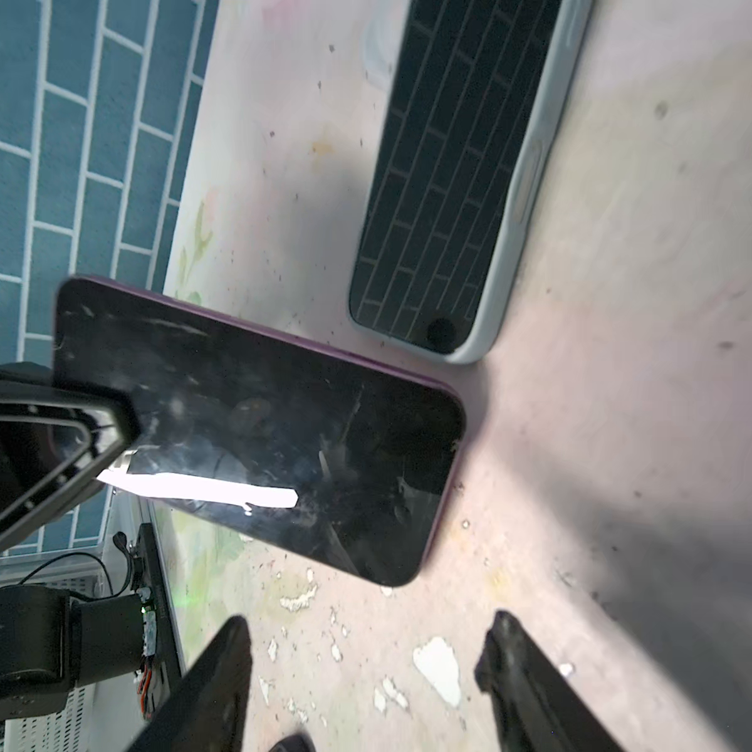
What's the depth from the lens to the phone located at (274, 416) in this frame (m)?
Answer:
The phone located at (274, 416) sits 0.138 m from the camera.
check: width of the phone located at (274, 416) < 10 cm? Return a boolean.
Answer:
true
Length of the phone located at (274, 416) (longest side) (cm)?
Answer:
The longest visible dimension of the phone located at (274, 416) is 13.9 cm.
